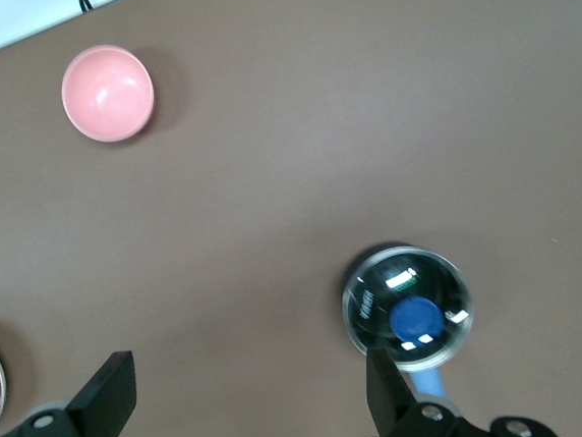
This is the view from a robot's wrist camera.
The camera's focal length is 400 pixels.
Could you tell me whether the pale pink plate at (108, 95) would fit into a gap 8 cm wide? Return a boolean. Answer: false
